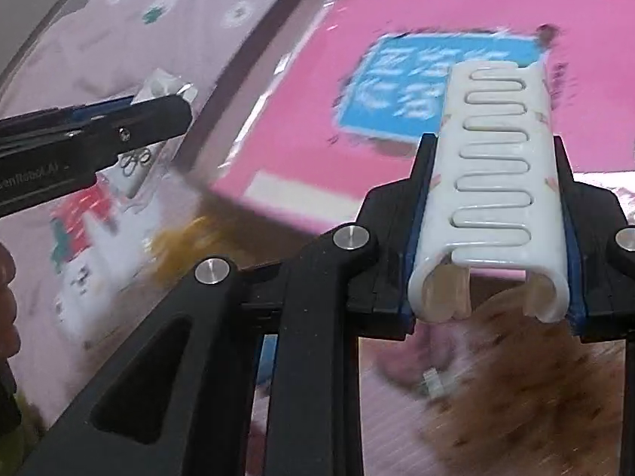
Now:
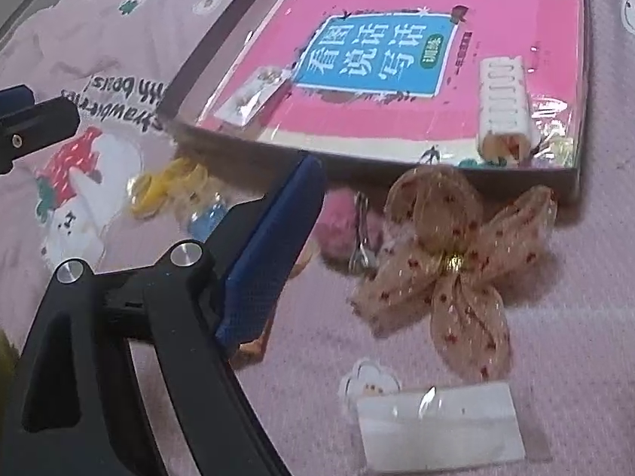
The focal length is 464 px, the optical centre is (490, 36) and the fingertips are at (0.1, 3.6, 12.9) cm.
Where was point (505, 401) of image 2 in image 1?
out of view
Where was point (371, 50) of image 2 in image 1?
[436, 84]
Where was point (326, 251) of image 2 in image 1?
[385, 370]
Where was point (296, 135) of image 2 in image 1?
[341, 200]
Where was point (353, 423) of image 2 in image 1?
out of view
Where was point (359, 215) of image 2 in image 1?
[429, 332]
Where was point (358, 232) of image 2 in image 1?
[427, 351]
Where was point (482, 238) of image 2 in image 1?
[591, 378]
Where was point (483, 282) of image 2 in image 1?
[590, 429]
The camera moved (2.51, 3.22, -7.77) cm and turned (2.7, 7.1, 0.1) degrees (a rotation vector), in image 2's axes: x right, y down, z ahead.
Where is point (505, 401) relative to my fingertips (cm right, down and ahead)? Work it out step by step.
Same point in image 1: out of view, so can't triangulate
Estimated depth ≈ 14.9 cm
Right of the camera ≈ 0.6 cm
Down from the camera ≈ 15.3 cm
From the fingertips = (right, down, depth) − fingertips = (0.6, 15.3, 14.9) − (0.1, 3.6, 12.9) = (0.5, 11.7, 2.0) cm
Would closing now pinch that exact spot? no
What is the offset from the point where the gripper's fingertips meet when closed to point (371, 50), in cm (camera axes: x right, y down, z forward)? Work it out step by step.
Same point in image 1: (436, 84)
Lens distortion: small
Corrected for the turn = (436, 84) rotated by (-2.7, -7.1, -0.1) degrees = (376, 108)
Disparity in y = 108 − 50 = 58 px
Pixels from centre = 108 − 36 = 72 px
Depth = (focal length × move down − pixels from centre × move ahead) / disparity = (464 × 3.22 − 72 × (-7.77)) / 58 = (1494.08 − (-559.44)) / 58 = 2053.52 / 58 = 35.4 cm
Right of the camera ≈ -9.3 cm
Down from the camera ≈ 1.1 cm
From the fingertips = (right, down, depth) − fingertips = (-9.3, 1.1, 35.4) − (0.1, 3.6, 12.9) = (-9.4, -2.5, 22.5) cm
Would closing now pinch that exact spot? no
